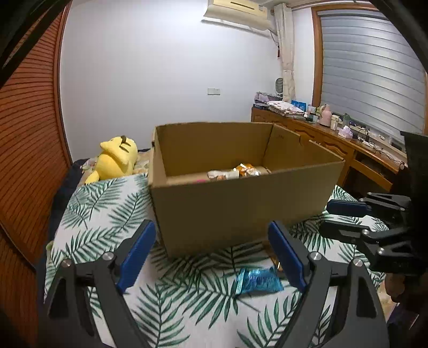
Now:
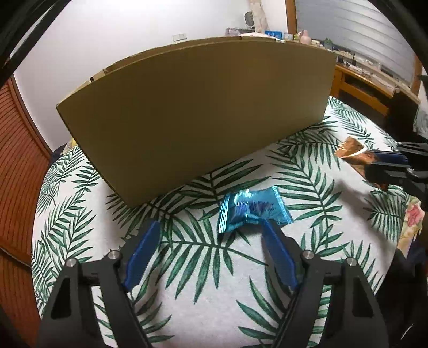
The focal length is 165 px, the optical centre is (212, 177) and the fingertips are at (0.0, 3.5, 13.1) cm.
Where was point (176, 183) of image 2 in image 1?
[207, 248]
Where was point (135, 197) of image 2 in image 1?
[176, 251]
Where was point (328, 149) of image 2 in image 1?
[320, 238]
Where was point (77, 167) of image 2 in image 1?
[113, 203]
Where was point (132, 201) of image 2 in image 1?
[172, 253]
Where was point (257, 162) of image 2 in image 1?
[265, 244]
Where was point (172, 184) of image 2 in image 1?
[204, 248]
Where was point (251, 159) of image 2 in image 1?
[261, 241]
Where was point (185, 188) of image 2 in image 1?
[212, 254]
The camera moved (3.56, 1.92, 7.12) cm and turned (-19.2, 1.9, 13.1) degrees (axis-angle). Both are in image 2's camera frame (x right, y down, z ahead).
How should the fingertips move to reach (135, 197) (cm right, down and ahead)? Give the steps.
Same point in image 1: (176, 251)
Lens distortion: too large to triangulate
Estimated depth ≈ 14.4 cm
Right of the camera ≈ -7.4 cm
Down from the camera ≈ 1.8 cm
From the fingertips = (right, down, depth) − fingertips = (-7.4, 1.8, 14.4) − (0.0, 3.5, 13.1) = (-7.4, -1.7, 1.3) cm
Would closing now pinch that exact spot? no
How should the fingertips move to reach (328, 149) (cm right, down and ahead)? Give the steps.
Same point in image 1: (320, 238)
Lens distortion: too large to triangulate
Estimated depth ≈ 17.8 cm
Right of the camera ≈ 15.5 cm
Down from the camera ≈ -3.8 cm
From the fingertips = (right, down, depth) − fingertips = (15.5, -3.8, 17.8) − (0.0, 3.5, 13.1) = (15.5, -7.3, 4.7) cm
Would closing now pinch that exact spot? no
